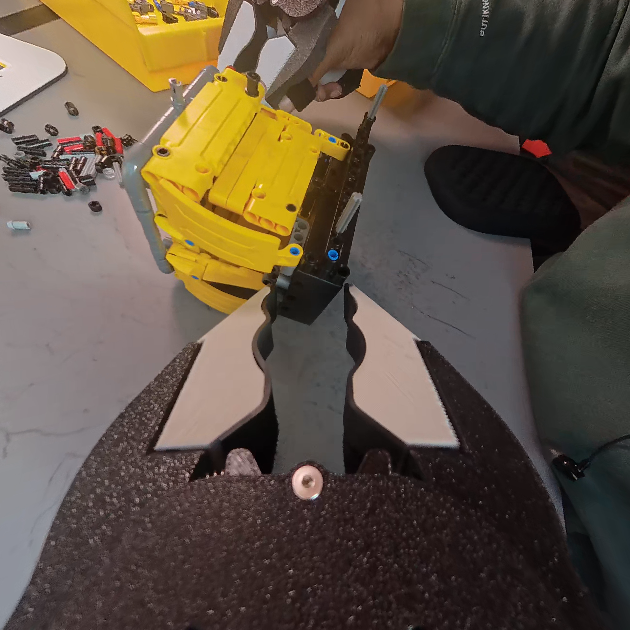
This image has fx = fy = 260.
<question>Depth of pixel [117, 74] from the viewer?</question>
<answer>27.4 centimeters.</answer>
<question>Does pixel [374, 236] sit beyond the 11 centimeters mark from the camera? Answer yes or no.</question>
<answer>Yes.</answer>
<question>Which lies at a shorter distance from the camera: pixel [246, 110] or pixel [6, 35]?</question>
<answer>Pixel [246, 110].</answer>
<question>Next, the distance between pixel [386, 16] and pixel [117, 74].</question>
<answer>27.0 centimeters.</answer>
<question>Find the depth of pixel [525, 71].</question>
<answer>25.2 centimeters.</answer>
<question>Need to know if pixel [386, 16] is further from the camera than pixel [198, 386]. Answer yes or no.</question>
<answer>Yes.</answer>
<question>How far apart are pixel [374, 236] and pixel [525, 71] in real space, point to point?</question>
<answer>21.5 centimeters.</answer>
